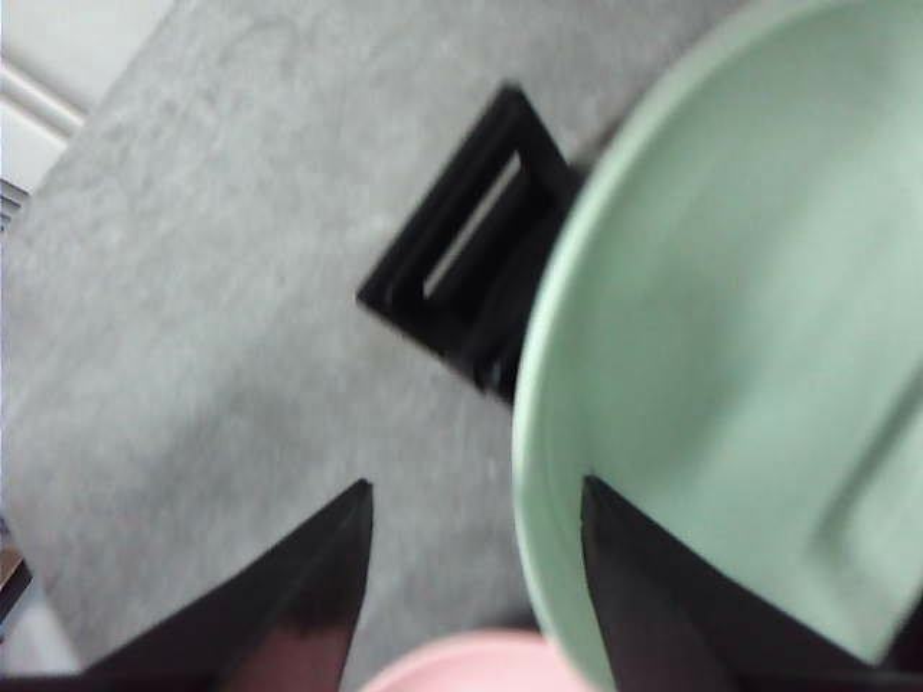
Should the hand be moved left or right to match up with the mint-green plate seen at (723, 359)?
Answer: Should be right.
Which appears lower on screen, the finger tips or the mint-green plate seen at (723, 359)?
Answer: In the photo, the finger tips appear lower than the mint-green plate seen at (723, 359).
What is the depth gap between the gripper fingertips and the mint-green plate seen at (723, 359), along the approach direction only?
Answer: About 7.1 centimetres along the axis.
